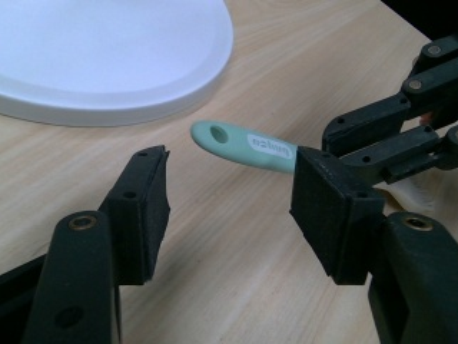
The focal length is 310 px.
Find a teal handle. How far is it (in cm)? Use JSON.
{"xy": [241, 145], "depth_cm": 10.6}
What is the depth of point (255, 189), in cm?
16.8
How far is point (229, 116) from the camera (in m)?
0.19
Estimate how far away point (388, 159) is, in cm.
12.5
